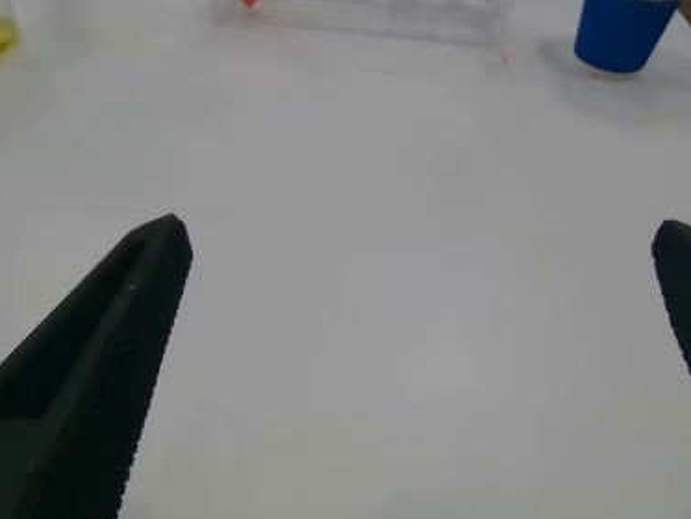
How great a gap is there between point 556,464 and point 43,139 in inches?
13.20

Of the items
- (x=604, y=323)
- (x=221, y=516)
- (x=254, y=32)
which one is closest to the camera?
(x=221, y=516)

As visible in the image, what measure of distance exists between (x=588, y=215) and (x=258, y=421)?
22.5 centimetres

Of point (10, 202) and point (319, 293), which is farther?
point (10, 202)

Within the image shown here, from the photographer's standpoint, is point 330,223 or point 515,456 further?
point 330,223

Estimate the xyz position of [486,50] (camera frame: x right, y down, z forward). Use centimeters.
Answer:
(11.8, -17.3, 49.5)

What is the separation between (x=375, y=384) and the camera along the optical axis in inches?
10.14

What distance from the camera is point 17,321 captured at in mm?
272

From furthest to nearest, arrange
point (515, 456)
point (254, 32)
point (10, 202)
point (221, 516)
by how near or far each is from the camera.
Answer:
point (254, 32) → point (10, 202) → point (515, 456) → point (221, 516)

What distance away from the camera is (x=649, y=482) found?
23.0 centimetres

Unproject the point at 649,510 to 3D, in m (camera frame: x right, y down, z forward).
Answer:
(0.117, 0.096, 0.223)

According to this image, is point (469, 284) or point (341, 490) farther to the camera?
point (469, 284)

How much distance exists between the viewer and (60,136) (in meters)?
0.375

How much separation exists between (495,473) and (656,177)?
0.248 m

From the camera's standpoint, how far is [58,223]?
31.9 cm

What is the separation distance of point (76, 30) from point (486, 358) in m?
0.406

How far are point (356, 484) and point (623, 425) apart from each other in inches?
4.60

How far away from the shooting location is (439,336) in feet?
0.913

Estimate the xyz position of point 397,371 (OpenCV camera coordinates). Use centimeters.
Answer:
(2.3, 4.9, 26.4)

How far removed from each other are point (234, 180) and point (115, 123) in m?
0.097

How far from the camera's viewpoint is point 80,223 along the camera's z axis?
0.320 m

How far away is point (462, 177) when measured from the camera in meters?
0.368

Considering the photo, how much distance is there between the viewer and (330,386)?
0.842ft
